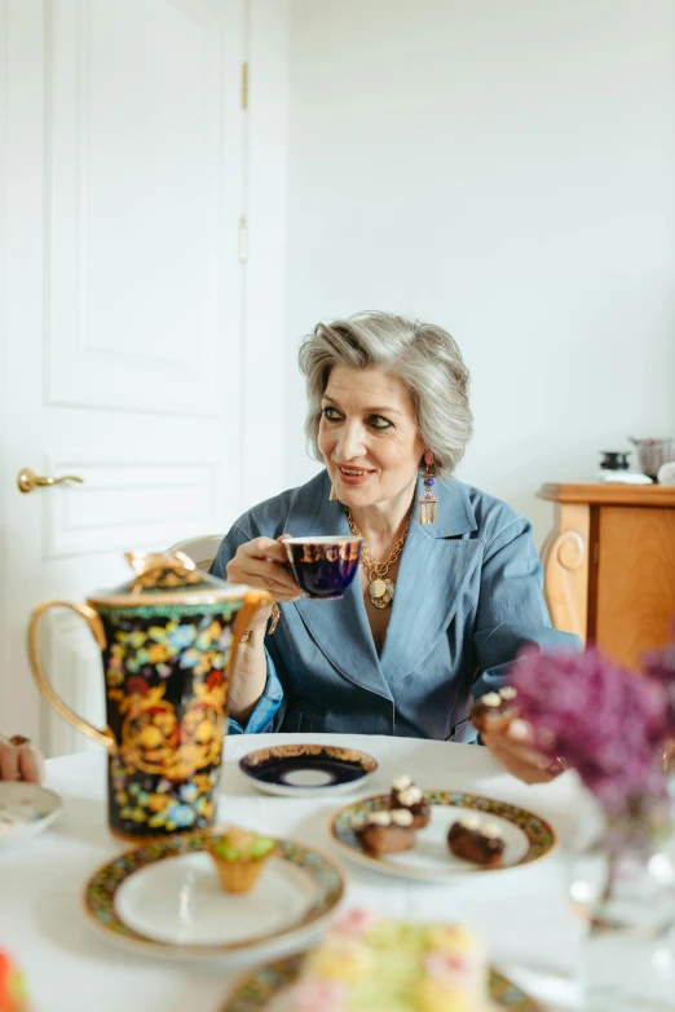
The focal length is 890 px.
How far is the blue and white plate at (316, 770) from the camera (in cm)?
100.8
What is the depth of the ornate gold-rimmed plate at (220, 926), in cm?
65.7
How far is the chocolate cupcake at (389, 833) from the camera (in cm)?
77.2
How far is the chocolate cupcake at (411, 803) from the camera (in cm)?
82.8
